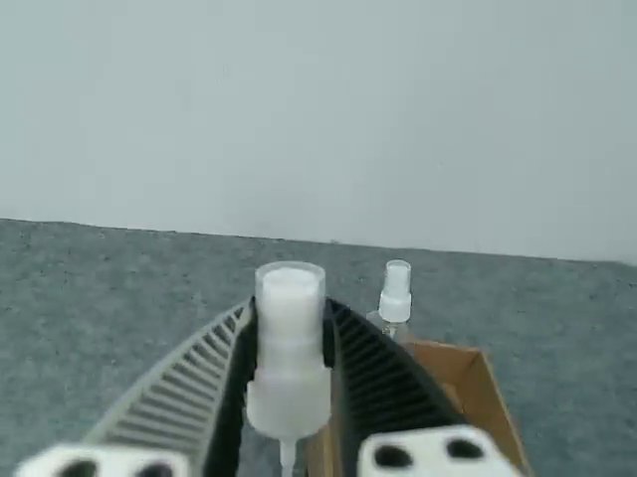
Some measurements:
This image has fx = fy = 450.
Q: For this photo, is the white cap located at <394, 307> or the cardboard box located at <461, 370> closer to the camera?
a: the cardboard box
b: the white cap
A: b
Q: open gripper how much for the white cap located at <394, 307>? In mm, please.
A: 19 millimetres
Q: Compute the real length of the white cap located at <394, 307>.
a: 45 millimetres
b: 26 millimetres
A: a
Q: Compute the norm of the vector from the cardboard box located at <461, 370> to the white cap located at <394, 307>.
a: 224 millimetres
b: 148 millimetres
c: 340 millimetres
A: b
